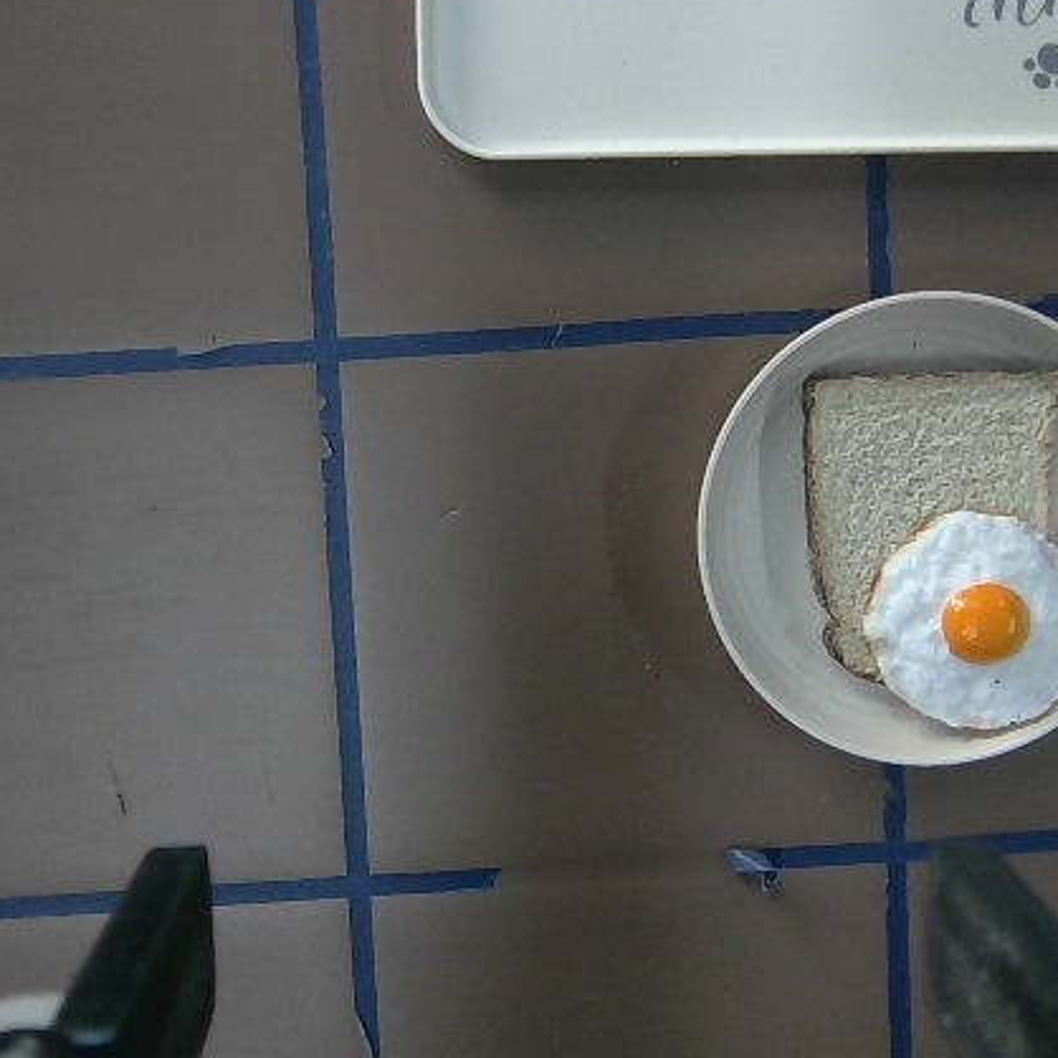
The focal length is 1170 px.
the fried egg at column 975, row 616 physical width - 9 cm
